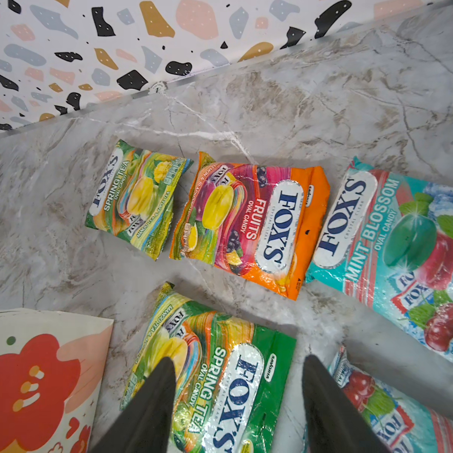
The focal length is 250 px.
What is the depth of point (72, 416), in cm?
26.6
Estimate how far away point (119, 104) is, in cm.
47.0
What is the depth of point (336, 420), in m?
0.06
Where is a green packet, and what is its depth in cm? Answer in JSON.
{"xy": [230, 356], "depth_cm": 25.0}
